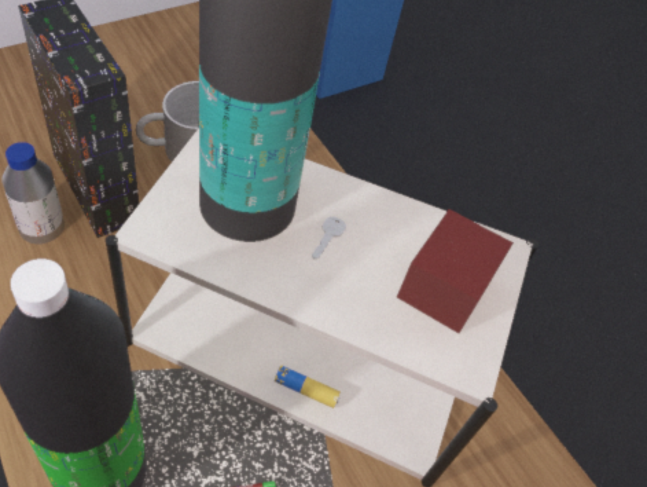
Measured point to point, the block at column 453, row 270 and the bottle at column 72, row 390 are 29.3cm apart.
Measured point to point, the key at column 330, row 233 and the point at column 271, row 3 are 24.1cm apart.
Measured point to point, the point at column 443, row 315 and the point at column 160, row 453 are 30.0cm apart.
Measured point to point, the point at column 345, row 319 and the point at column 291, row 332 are 18.7cm apart.
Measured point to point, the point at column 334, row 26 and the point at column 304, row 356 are 122.3cm apart.
